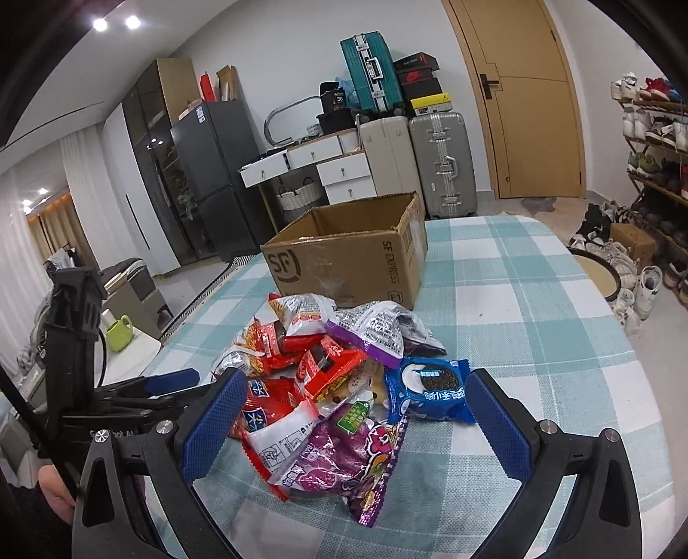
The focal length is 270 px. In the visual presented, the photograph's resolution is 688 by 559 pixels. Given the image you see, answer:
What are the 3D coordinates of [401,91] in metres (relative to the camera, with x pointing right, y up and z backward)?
(0.301, 1.362, -1.322)

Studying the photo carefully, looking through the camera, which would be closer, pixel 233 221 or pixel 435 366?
pixel 435 366

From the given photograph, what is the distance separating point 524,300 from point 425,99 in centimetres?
168.6

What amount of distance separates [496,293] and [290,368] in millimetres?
264

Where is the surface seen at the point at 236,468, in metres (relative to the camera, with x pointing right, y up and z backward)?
(-0.109, -0.155, -0.187)

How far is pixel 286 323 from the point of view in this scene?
29.5 cm

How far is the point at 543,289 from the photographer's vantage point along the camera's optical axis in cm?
27.4

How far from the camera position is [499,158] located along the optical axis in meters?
1.72

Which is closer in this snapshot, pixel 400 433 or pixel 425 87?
pixel 400 433

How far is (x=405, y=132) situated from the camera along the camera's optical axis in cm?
138.8

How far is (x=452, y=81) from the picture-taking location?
56.68 inches

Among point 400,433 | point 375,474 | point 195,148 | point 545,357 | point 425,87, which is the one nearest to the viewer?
point 375,474

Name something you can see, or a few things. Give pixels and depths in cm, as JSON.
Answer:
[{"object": "cardboard box", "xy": [348, 258], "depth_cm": 29.8}]

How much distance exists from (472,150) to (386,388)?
7.226 ft

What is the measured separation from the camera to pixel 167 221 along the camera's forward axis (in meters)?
2.30

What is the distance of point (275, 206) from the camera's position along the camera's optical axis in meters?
2.05

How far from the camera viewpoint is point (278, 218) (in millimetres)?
2099

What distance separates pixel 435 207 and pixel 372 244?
153.5 cm
